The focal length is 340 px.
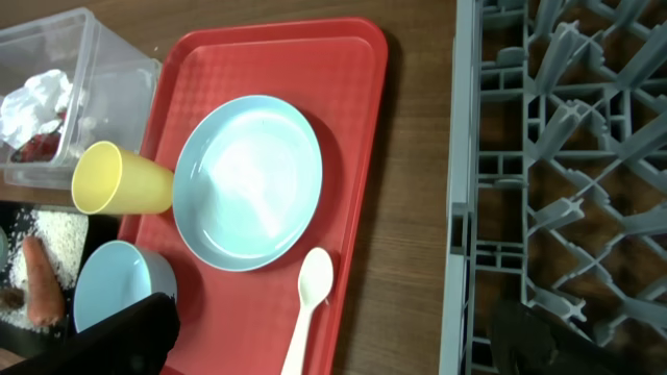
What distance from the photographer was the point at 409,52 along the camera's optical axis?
0.33m

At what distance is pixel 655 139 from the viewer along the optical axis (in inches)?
7.91

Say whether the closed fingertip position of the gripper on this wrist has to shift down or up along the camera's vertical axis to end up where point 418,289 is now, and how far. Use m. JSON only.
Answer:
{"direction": "down", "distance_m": 0.052}

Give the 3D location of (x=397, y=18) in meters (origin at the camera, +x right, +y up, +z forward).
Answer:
(0.069, 0.171, 0.342)

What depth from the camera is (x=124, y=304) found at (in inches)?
15.71

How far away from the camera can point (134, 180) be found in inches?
13.52

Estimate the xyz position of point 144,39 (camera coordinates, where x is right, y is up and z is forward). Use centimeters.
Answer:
(-27.4, 21.8, 49.4)

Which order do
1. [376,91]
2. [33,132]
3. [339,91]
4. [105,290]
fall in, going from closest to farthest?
[376,91], [339,91], [105,290], [33,132]

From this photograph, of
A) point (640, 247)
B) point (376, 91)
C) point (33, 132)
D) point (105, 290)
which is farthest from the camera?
point (33, 132)

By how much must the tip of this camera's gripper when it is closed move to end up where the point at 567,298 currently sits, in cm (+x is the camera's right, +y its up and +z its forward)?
(15.3, -3.7, 12.1)

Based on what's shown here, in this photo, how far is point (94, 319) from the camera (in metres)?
0.38

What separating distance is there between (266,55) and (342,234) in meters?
0.23

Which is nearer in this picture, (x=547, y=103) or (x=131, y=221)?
(x=547, y=103)

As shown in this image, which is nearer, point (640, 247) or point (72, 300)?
point (640, 247)

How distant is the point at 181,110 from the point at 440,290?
367mm

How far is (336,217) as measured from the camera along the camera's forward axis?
1.057ft

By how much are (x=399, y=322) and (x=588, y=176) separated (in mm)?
184

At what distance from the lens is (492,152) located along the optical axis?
0.865 feet

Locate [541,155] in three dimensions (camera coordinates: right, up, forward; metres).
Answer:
(0.155, 0.023, 0.246)

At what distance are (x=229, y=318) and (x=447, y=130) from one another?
282mm

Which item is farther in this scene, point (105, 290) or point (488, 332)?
point (105, 290)

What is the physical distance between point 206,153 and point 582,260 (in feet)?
1.21

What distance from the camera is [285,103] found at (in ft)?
1.15

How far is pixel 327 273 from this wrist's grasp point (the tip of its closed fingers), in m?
0.21

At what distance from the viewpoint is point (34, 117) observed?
0.49 m

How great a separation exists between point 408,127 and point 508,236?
0.13 metres

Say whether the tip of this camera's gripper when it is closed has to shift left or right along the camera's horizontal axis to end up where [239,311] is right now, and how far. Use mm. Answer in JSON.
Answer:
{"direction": "left", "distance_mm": 92}
